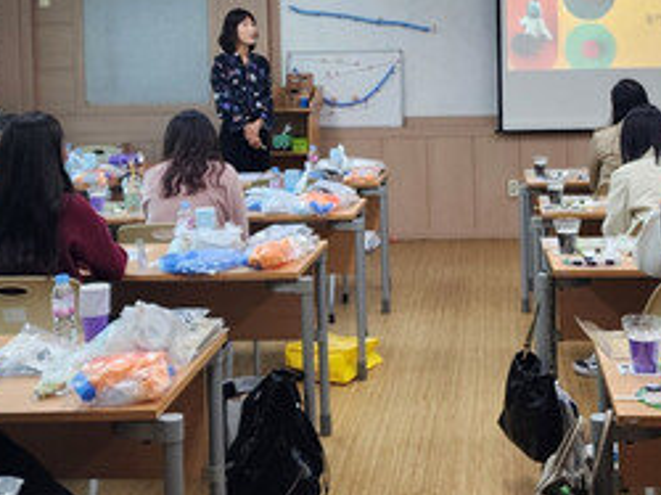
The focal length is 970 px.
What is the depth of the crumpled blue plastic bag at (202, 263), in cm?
346.5
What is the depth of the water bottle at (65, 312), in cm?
263.2
